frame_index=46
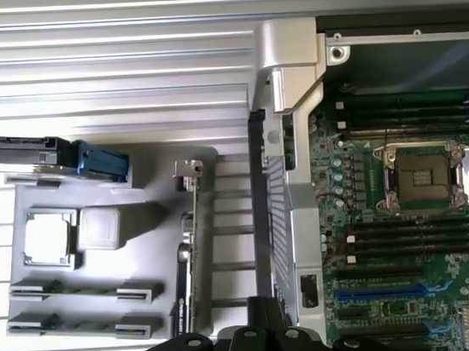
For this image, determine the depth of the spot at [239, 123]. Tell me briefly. That's 378 mm.
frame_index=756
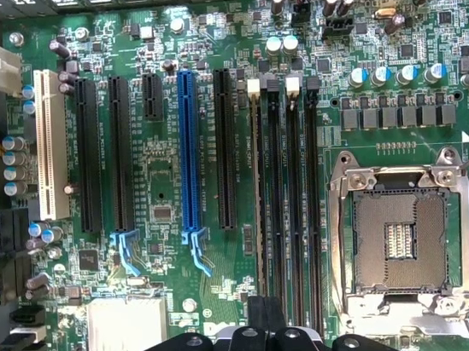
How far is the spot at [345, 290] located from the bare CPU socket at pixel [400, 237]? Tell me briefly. It comes to 43 mm.
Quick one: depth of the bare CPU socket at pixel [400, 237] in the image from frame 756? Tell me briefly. Around 186 mm.
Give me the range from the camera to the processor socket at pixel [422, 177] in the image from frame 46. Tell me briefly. It's about 352 mm away.
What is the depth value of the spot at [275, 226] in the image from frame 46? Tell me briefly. About 288 mm.
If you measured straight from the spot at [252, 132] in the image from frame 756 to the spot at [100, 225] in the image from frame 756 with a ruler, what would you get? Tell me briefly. approx 106 mm
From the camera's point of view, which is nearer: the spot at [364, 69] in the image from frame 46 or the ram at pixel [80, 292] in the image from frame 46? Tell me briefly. It's the spot at [364, 69] in the image from frame 46.
